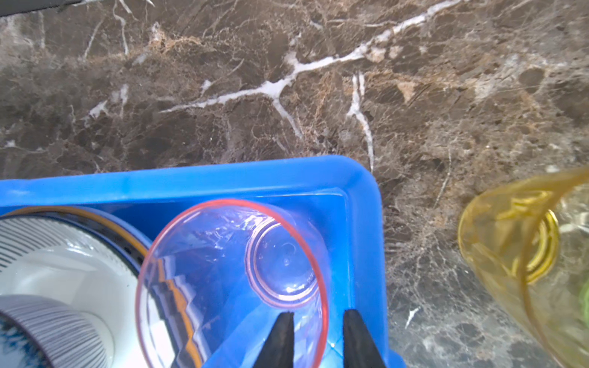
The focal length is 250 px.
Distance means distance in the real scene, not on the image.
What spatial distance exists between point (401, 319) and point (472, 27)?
0.208m

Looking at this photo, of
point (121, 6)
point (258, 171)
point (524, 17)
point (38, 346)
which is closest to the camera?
point (258, 171)

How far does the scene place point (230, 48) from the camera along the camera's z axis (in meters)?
0.215

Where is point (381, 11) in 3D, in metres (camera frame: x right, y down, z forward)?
(0.068, -0.124, 0.187)

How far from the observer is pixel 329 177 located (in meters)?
0.098

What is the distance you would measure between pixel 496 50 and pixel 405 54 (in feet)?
0.207

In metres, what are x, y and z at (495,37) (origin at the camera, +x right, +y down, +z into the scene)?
(0.146, -0.099, 0.168)

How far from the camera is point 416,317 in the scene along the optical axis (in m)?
0.180

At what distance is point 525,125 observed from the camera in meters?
0.163

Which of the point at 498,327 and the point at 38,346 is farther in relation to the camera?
the point at 498,327

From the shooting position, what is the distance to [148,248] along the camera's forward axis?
0.574 ft

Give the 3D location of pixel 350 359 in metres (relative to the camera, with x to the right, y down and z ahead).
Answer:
(0.017, 0.048, 0.074)

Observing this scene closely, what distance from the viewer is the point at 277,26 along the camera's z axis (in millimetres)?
206

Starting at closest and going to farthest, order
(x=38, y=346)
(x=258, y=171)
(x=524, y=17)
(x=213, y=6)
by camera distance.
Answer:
(x=258, y=171), (x=38, y=346), (x=524, y=17), (x=213, y=6)

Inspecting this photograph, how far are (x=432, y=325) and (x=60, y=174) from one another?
0.337 m

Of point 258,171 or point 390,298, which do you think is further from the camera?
point 390,298

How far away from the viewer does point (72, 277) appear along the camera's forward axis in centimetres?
18.9

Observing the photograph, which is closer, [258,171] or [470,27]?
[258,171]

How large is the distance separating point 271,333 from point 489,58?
0.705ft

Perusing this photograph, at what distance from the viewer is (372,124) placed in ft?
0.618

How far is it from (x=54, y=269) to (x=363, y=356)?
0.216 meters

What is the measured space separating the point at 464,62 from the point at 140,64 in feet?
0.870

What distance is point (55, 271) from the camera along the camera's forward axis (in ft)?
0.620
